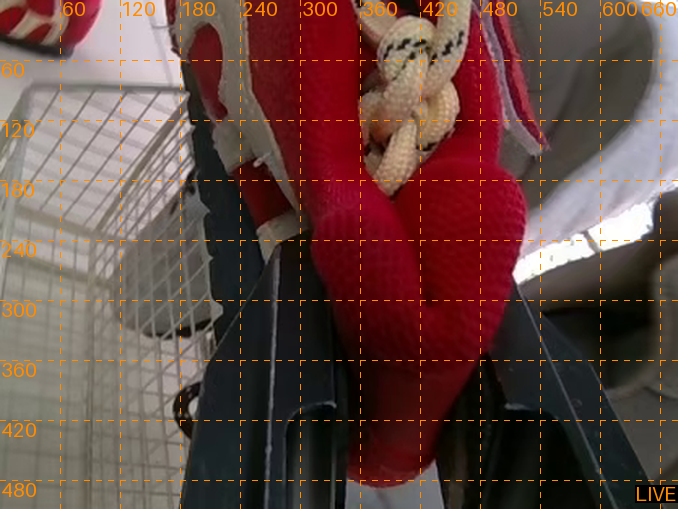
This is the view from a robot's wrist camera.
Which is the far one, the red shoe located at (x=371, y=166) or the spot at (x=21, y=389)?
the spot at (x=21, y=389)
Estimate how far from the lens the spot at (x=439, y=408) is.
2.7 inches
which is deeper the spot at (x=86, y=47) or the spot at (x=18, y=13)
the spot at (x=86, y=47)
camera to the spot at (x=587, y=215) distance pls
11.3 inches
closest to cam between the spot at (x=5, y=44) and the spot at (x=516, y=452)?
the spot at (x=516, y=452)
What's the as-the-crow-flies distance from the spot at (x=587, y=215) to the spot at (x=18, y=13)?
15.0 inches
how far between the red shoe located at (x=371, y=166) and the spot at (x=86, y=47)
20.0 inches
